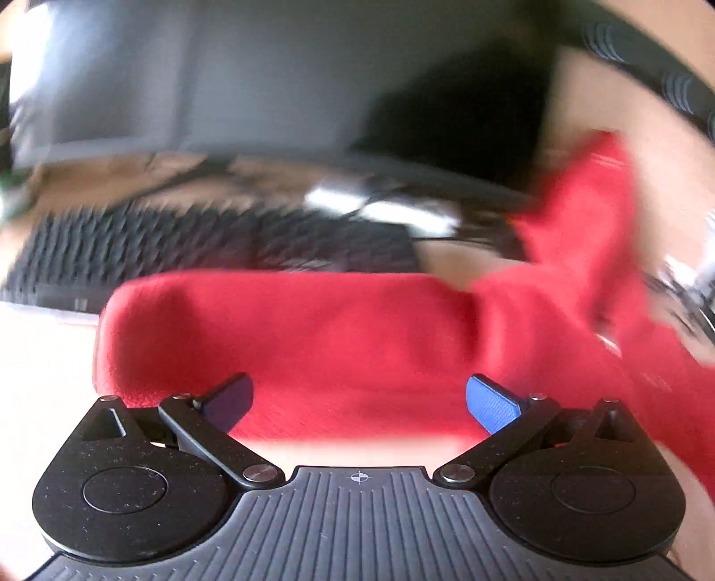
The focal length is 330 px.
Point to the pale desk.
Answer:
(40, 353)

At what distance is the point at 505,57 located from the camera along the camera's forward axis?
206 millimetres

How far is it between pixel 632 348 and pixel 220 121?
0.445 metres

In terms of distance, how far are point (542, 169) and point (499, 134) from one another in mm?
54

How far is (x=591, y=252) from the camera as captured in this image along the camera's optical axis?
249 millimetres

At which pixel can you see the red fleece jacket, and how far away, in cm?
(581, 286), 24.6 cm

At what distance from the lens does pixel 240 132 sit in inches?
9.99

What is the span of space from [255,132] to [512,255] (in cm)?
30.6

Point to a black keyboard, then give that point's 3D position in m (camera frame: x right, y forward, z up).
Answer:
(179,250), at (-0.137, 0.233, 0.035)

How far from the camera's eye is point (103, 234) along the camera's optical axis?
0.226 metres

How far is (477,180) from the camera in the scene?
27.3cm

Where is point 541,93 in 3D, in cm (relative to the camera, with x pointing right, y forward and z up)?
(16.1, 22.0, 17.5)

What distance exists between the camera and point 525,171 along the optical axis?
10.34 inches

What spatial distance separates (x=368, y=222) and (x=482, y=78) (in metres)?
0.163

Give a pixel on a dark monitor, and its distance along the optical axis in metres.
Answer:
[277, 81], 0.229 metres

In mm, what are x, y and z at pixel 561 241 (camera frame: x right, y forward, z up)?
(200, 281, 53)

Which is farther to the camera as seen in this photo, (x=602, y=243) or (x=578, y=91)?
(x=578, y=91)

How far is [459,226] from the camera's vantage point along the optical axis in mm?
383

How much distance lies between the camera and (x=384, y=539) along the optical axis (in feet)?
0.142

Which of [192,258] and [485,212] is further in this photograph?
[485,212]
